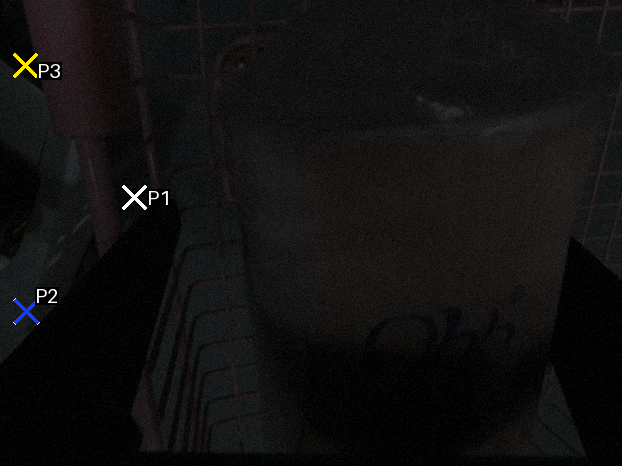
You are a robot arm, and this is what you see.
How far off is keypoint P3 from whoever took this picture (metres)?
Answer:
0.518
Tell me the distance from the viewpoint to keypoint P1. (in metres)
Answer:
0.755
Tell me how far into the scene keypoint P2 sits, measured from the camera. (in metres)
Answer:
0.617
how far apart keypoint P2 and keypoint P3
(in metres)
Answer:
0.345
